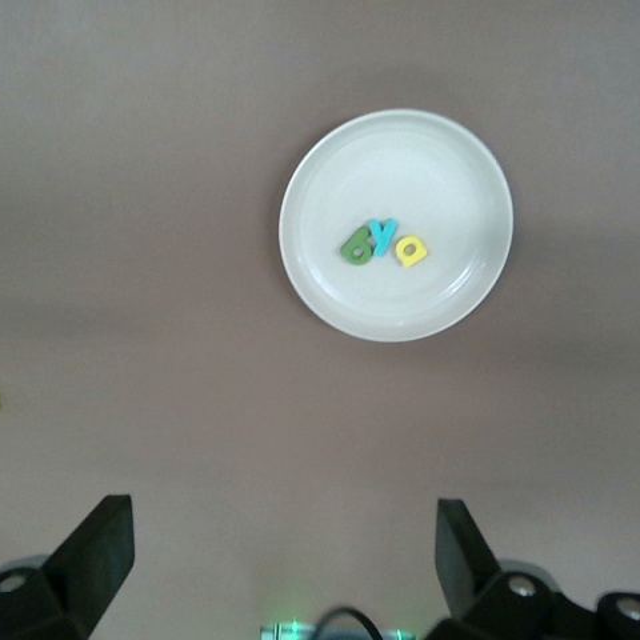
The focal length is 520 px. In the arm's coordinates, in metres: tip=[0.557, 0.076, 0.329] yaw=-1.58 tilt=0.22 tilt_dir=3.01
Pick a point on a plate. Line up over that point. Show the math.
Plate: at (410, 167)
Spot straight below the gripper: (317, 270)
Offset right in the picture ≈ 0.080 m
Offset up in the picture ≈ 0.090 m
Picture right, in the arm's axes = (cos(yaw), sin(yaw)) = (cos(-1.58), sin(-1.58)) = (-0.009, -1.000)
Picture up, in the arm's axes = (-sin(yaw), cos(yaw)) = (1.000, -0.009)
Move = offset right * picture right + offset up * picture up = 0.080 * (-0.009, -1.000) + 0.090 * (1.000, -0.009) = (0.089, -0.081) m
Goal = tip + move = (0.557, 0.076) + (0.089, -0.081) = (0.646, -0.005) m
Length of the move = sqrt(0.089^2 + (-0.081)^2) = 0.120 m
Already lined up (within 0.02 m)? 0.120 >= 0.02, so no
